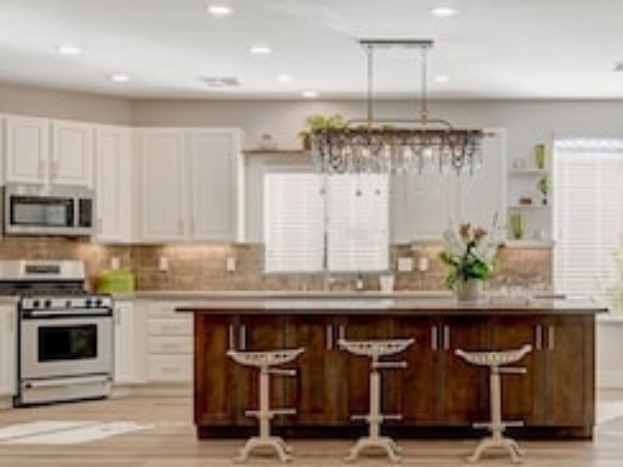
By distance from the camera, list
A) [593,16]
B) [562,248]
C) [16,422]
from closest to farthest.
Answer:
[593,16], [16,422], [562,248]

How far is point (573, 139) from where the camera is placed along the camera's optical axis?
8.88 metres

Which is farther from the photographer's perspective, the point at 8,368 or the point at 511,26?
the point at 8,368

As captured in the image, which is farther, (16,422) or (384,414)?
(16,422)

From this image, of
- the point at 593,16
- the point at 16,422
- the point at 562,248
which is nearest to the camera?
the point at 593,16

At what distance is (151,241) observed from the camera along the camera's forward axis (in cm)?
920

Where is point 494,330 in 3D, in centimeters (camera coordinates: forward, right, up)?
(628, 130, -69)

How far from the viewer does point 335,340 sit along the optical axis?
645 centimetres

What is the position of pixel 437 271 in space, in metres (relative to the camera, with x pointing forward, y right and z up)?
(8.84, 1.26, -0.38)

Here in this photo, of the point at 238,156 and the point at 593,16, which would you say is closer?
the point at 593,16

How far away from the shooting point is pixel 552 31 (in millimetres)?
6181

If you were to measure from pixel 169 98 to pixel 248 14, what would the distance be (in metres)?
3.50

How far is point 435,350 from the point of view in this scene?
633cm

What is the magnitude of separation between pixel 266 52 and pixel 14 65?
2.24m

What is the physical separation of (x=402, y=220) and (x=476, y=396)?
2926 mm

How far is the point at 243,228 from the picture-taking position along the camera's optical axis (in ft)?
29.9

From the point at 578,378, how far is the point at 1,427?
438 centimetres

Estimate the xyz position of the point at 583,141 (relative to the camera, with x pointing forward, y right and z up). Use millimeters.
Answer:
(8894, 2762, 936)

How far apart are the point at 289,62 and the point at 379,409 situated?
294 cm

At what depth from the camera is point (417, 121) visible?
8.47 m

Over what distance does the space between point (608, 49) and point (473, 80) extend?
5.04 ft

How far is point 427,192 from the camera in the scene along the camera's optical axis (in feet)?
29.0

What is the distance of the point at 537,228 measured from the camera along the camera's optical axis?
885 centimetres
